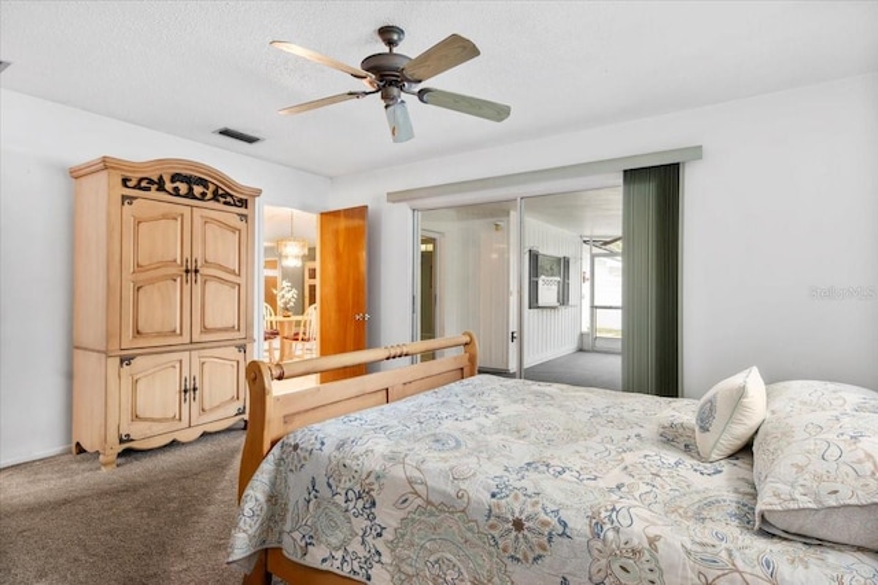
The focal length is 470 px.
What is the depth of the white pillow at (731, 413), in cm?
150.5
